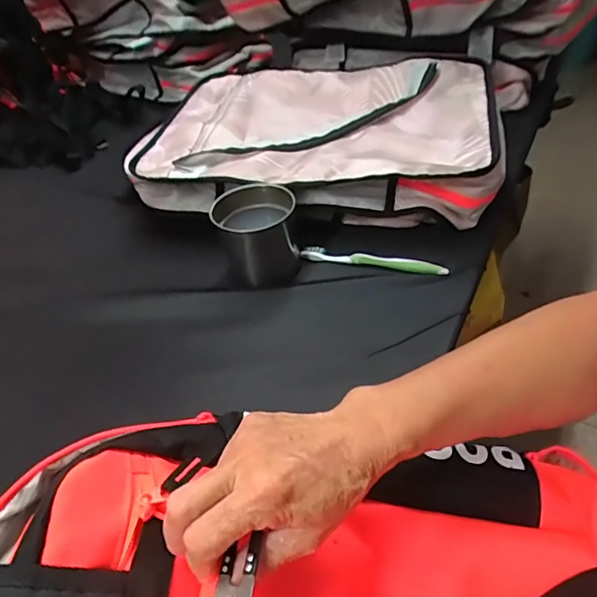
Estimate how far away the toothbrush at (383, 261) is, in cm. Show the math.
Opposite edges: (300, 252), (448, 270)
Real size parallel to the image plane ≈ 19.1 cm
Size in the image = √((448 - 300)² + (270 - 252)²) = 149 px
Focal length ≈ 480 px
Distance = focal length × real size / size in the image = 480 × 19.1 / 149 = 61.5 cm
